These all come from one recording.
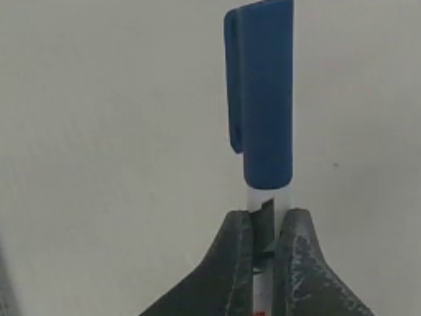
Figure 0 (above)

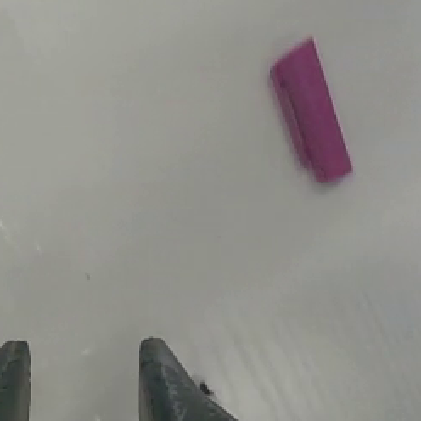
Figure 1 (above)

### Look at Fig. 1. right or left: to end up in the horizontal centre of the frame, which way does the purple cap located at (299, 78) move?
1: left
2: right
1

